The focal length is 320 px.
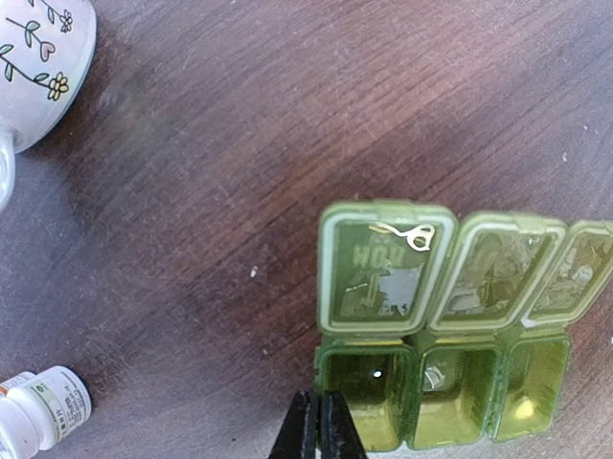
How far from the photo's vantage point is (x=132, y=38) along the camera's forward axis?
0.349ft

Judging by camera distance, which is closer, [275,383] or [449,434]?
[449,434]

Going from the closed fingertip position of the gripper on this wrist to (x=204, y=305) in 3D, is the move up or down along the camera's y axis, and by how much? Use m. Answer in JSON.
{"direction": "up", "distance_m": 0.029}

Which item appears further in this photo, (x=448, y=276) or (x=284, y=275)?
(x=284, y=275)

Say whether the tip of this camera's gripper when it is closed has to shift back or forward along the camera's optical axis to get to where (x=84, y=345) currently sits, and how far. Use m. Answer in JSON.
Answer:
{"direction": "forward", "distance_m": 0.018}

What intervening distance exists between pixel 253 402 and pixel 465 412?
77 millimetres

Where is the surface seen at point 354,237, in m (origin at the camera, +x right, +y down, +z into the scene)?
(0.008, 0.000, 0.063)

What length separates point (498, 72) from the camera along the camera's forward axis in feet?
0.333

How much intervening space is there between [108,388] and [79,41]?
0.148 m

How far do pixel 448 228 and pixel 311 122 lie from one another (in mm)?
64

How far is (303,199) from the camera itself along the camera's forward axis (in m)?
0.106

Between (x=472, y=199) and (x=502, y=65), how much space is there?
0.059 metres

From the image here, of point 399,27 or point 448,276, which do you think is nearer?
point 448,276

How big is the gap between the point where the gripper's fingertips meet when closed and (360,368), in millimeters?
18

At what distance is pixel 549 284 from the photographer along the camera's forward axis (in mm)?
70

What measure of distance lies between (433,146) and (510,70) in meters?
0.052

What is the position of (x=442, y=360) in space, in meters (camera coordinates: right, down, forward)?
(0.043, 0.041, 0.098)

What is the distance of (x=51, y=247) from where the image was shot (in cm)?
11.0

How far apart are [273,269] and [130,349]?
69 mm

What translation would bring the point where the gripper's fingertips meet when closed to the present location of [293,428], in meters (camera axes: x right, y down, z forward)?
(-0.006, -0.006, -0.023)

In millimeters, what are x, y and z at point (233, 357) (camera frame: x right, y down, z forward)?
(-29, 43, 108)

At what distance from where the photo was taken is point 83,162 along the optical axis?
0.109 metres

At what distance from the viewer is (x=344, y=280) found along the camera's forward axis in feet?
0.231

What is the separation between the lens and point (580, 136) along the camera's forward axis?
3.96 inches

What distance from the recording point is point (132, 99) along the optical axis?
10.7 centimetres
